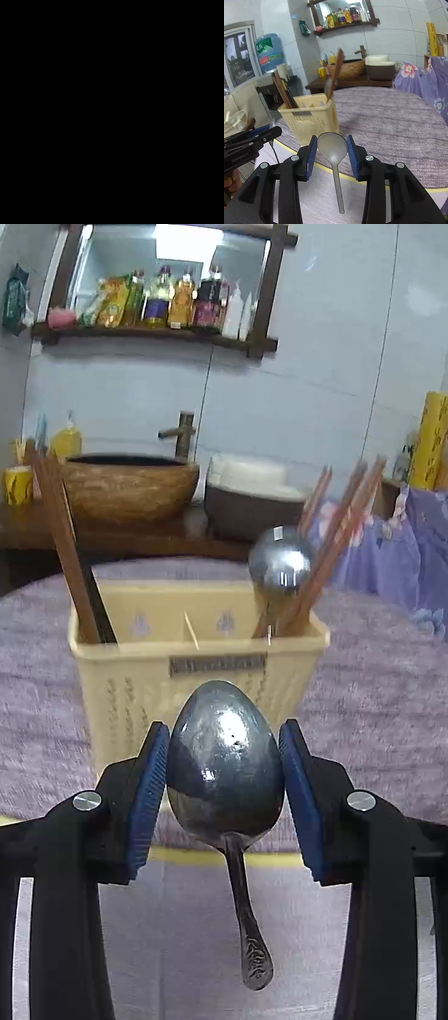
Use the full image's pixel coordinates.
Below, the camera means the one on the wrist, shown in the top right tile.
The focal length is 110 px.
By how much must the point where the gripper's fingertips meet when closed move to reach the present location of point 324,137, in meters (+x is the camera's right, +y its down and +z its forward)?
(-0.010, -0.002, 0.003)

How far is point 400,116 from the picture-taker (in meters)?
0.353

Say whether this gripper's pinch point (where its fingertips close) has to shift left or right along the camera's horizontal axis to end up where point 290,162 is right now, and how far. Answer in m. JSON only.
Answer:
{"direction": "left", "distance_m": 0.031}

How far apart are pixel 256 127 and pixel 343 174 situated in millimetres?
1140

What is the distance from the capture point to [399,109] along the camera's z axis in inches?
15.27

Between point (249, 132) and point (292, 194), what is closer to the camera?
point (292, 194)

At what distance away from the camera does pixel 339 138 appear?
136 millimetres

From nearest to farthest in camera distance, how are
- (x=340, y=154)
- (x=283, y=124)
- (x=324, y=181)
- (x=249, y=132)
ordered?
(x=340, y=154), (x=249, y=132), (x=324, y=181), (x=283, y=124)

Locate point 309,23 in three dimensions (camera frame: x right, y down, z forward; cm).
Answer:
(-30.3, -105.4, 90.8)

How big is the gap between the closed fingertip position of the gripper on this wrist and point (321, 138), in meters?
0.015

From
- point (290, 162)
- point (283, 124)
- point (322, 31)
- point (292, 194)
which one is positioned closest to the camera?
point (292, 194)

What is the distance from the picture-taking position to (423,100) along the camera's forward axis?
382mm

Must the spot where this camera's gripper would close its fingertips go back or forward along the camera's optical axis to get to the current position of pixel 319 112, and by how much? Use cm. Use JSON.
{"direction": "forward", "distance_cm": 8.8}

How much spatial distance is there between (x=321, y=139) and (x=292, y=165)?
6.4 centimetres

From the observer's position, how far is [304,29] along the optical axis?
0.810 metres

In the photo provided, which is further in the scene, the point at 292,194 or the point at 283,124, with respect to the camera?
the point at 283,124

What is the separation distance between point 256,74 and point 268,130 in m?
1.206

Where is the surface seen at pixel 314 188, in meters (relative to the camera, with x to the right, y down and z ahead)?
(-0.051, 0.185, 0.205)

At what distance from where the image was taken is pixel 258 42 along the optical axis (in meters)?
0.644

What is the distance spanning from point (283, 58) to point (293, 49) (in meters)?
0.180

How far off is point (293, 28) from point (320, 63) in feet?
1.878

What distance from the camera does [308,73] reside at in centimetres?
103.5

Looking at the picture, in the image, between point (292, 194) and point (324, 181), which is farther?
point (324, 181)

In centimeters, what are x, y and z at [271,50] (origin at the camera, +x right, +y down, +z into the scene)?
(-60.5, -59.0, 74.1)

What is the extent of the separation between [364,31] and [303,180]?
1278mm

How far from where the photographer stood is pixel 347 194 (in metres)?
0.182

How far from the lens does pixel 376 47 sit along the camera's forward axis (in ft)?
3.077
